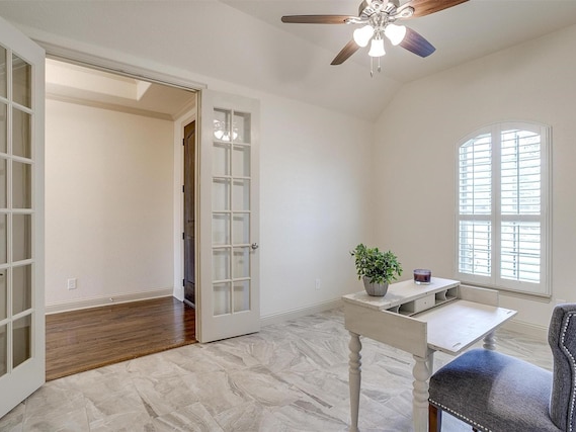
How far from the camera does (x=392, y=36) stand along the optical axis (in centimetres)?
196

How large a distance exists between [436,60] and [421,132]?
88 centimetres

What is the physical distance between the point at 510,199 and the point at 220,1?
3462mm

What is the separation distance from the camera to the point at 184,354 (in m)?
2.97

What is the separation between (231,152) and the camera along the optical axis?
3.41 metres

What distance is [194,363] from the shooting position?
279 centimetres

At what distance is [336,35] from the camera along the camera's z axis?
10.5 ft

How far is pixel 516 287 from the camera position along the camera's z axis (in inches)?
132

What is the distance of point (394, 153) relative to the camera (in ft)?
15.0

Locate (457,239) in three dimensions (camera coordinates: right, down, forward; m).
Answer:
(2.08, 0.29, 3.85)

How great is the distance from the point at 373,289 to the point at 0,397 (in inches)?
95.6

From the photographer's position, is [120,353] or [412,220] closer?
[120,353]

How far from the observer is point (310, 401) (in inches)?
86.9

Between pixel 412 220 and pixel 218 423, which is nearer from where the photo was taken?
pixel 218 423

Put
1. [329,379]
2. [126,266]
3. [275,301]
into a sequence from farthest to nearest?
[126,266] → [275,301] → [329,379]

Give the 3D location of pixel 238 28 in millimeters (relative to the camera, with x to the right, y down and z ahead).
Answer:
(-452, -1722, 2947)

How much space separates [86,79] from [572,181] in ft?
18.1

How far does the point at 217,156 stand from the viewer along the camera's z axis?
336 centimetres

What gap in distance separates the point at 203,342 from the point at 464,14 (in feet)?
12.9

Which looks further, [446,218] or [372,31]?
[446,218]

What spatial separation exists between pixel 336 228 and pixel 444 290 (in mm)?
2365

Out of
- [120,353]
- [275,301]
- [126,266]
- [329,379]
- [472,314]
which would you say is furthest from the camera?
[126,266]

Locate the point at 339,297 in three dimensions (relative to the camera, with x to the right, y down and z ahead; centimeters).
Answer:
(73, 115, 444)
